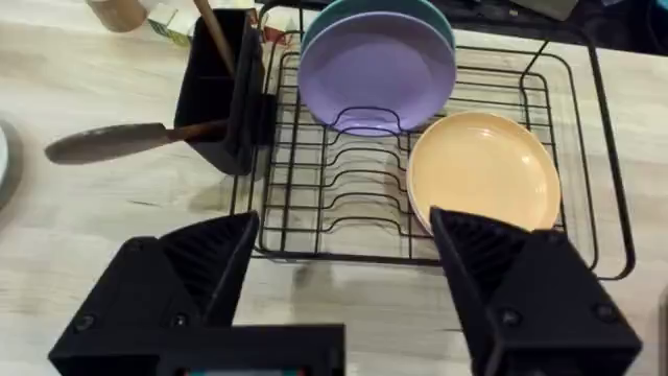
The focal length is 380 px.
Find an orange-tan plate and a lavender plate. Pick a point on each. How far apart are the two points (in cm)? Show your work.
Orange-tan plate: pixel (481, 166), depth ≈ 46.7 cm
Lavender plate: pixel (379, 66), depth ≈ 43.0 cm
Gap across the image ≈ 17.0 cm
Depth gap = 46.7 - 43.0 = 3.7 cm
Total distance = √(gap across the image² + depth gap²) = √(17.0² + 3.7²) = 17.4 cm
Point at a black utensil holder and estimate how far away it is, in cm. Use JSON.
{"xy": [219, 95], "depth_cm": 41.0}
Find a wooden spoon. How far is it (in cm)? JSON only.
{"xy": [102, 144], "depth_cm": 24.7}
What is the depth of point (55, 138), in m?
0.478
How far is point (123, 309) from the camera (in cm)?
11.7
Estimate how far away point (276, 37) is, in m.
0.528
